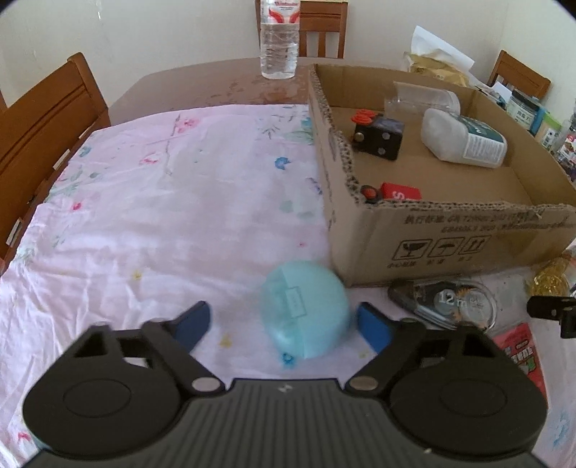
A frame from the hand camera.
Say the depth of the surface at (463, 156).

20.9cm

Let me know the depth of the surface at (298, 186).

22.5cm

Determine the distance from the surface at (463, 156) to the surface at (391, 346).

22.4cm

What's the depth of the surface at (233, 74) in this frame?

42.2cm

